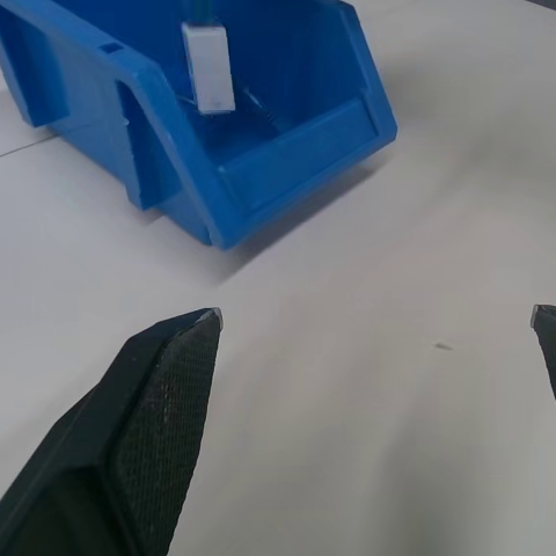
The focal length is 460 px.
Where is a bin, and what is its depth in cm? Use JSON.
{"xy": [283, 139], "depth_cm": 20.2}
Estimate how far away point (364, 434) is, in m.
0.162
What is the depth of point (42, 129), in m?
0.251
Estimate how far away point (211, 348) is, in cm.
9.6
